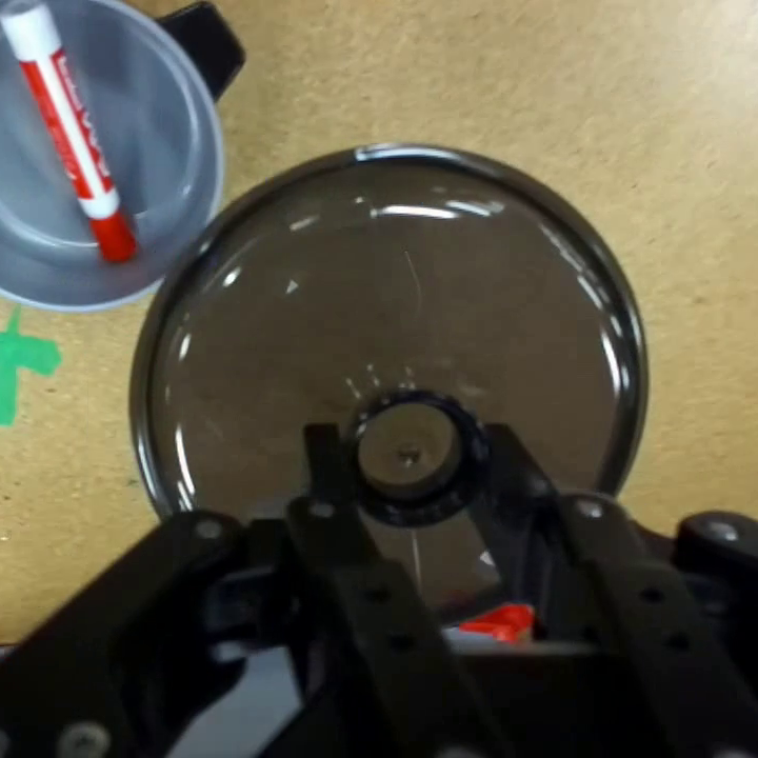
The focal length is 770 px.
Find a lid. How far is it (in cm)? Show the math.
Pixel: (402, 277)
Edge pixels: (139, 345), (636, 308)
Apparent span = sqrt((636 - 139)**2 + (345 - 308)**2) = 498 px
Physical span ~ 12.3 cm
Depth = focal length * physical span / apparent span = 770 * 12.3 / 498 = 19.0 cm
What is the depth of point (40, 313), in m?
0.394
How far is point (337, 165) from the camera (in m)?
0.185
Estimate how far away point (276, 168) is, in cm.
37.1
